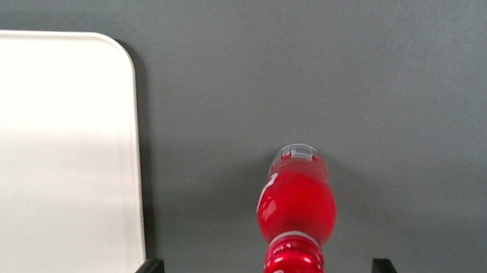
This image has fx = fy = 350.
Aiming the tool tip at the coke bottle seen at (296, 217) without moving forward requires 15 millimetres right and 4 millimetres up.
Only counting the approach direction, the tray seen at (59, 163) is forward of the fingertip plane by 177 millimetres.
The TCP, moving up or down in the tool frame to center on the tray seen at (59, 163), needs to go 14 millimetres up.
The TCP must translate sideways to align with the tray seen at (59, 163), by 206 millimetres left.
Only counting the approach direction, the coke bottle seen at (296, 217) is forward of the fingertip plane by 53 millimetres.
